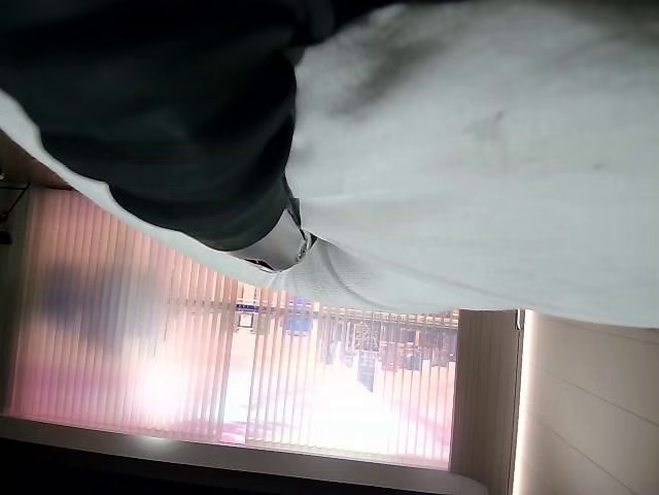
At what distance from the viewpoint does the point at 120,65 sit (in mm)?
124

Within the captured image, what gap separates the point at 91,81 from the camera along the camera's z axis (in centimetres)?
12.8

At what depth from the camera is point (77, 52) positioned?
120mm

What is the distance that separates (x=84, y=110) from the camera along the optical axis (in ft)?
0.456
